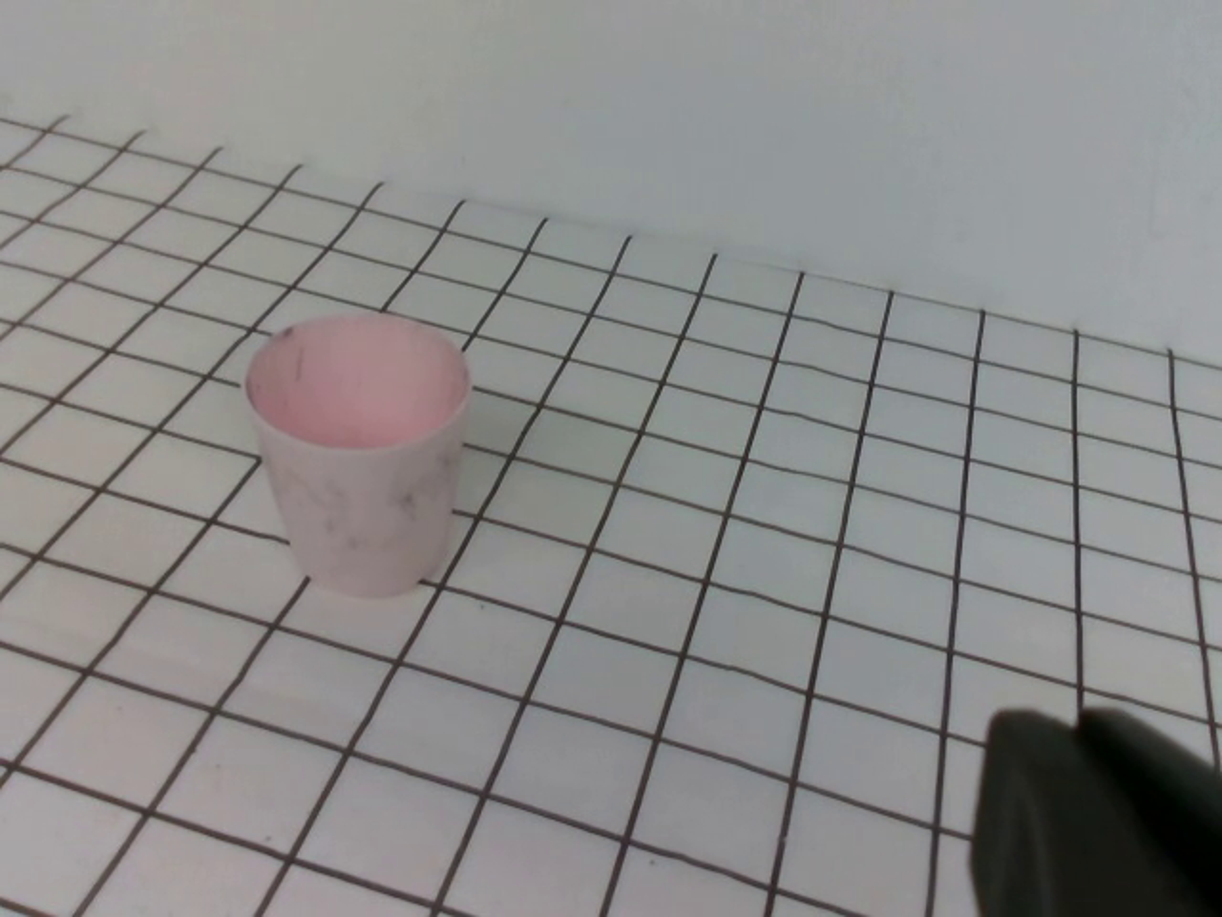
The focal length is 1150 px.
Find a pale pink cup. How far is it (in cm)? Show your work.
Position in the image: (358, 400)
Edge pixels: (339, 317), (412, 586)
Size in pixels = sqrt((412 - 339)^2 + (586 - 317)^2) = 279 px
Actual size ≈ 10.1 cm
Distance = focal length * actual size / size in pixels = 1150 * 10.1 / 279 = 41.6 cm
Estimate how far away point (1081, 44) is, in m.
0.507
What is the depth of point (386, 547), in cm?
40.4
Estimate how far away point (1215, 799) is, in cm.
9.6
